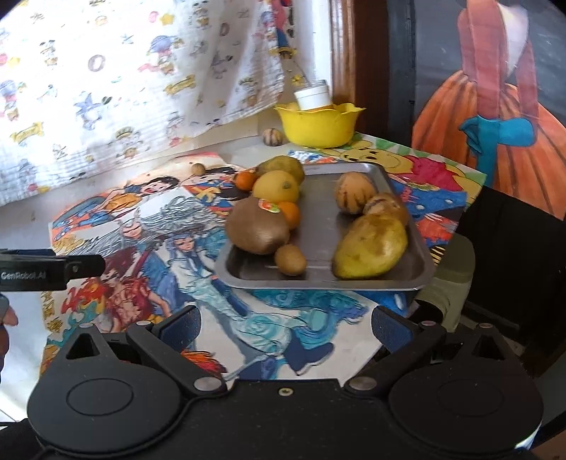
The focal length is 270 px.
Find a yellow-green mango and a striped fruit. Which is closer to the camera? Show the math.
Yellow-green mango: pixel (371, 247), depth: about 20.4 cm
Striped fruit: pixel (272, 136), depth: about 61.9 cm
Compare the depths: 20.4 < 61.9
Closer: yellow-green mango
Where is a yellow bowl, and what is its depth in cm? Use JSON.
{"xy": [318, 124], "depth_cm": 52.8}
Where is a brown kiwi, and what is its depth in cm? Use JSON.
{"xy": [256, 228], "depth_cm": 24.5}
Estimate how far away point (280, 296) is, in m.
0.218
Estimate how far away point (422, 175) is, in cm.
45.8
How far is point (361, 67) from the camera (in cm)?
60.4
